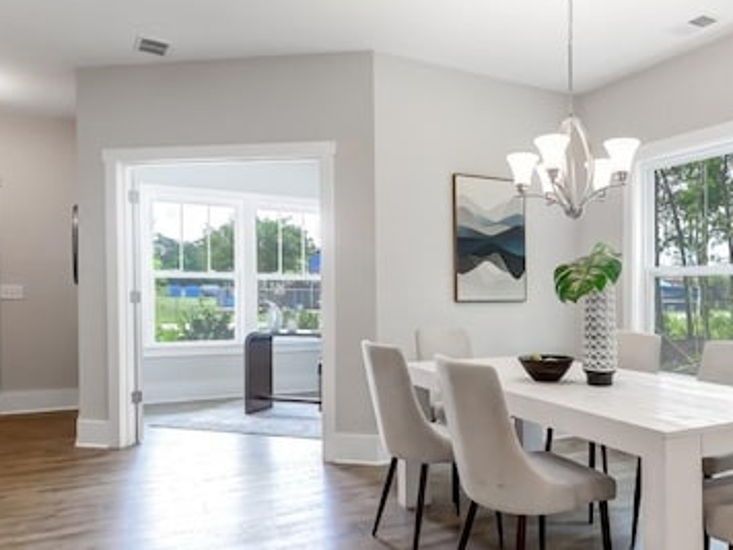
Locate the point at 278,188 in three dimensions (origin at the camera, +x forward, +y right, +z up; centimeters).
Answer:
(712, -90, 94)

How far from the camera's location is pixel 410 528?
292 centimetres

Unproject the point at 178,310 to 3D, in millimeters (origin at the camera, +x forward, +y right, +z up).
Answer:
(6812, -1848, -359)

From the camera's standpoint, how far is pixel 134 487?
149 inches

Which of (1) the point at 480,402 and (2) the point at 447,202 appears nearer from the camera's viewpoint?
(1) the point at 480,402

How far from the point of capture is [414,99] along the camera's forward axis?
4.28 metres

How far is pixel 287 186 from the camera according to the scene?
714 cm

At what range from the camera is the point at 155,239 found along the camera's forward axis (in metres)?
6.76

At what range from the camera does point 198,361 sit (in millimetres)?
6755

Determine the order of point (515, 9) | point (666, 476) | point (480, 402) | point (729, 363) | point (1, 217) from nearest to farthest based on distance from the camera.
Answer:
point (666, 476), point (480, 402), point (729, 363), point (515, 9), point (1, 217)

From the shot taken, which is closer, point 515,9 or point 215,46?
point 515,9

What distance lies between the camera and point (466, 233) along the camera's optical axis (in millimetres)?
4401

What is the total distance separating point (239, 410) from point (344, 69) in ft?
10.9

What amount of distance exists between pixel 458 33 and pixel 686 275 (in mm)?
2146

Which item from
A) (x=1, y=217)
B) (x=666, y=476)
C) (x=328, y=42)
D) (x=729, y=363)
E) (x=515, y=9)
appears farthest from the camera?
(x=1, y=217)

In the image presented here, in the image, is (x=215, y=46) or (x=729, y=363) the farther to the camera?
(x=215, y=46)

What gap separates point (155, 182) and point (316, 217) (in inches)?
64.6

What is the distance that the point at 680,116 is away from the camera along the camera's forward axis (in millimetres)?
3810

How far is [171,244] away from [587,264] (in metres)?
5.29

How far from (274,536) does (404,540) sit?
591mm

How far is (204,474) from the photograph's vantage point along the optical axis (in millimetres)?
3984

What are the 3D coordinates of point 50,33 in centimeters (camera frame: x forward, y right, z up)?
(421, -186, 146)

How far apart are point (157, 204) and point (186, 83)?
7.98 feet
